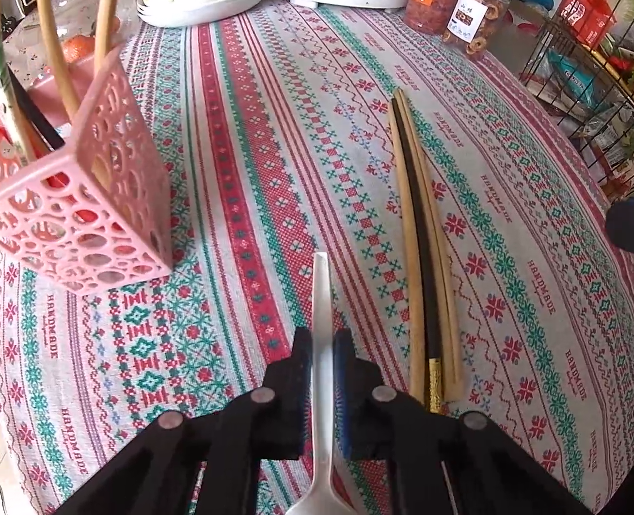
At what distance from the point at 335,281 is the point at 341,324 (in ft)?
0.073

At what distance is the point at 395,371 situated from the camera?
0.446 ft

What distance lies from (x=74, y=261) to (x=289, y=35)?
0.282 meters

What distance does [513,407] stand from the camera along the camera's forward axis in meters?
0.129

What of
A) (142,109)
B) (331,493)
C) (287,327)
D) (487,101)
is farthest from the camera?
(487,101)

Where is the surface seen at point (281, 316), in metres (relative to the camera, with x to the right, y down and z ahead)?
(-0.017, 0.029, 0.142)

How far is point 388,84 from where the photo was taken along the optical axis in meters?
0.225

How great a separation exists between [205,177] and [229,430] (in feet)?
0.490

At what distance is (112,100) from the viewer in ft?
0.275

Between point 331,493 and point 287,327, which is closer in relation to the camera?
point 331,493

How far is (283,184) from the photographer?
17.2 centimetres

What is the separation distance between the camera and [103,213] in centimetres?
8.5

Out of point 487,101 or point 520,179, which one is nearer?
point 520,179

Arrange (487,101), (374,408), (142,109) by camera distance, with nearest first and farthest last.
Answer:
1. (374,408)
2. (142,109)
3. (487,101)

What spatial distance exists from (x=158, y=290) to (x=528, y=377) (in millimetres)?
219

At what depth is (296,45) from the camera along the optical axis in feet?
0.777

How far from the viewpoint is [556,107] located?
33.9 centimetres

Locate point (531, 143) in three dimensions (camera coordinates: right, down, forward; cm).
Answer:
(21.0, -11.3, 22.1)

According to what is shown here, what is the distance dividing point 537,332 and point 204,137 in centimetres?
25.5

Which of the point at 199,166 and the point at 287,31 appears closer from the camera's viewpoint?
the point at 199,166

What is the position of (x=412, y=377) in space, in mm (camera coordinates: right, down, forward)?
(46, 58, 131)

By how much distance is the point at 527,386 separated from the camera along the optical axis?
0.438 feet

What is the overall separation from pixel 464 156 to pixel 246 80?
0.601 feet
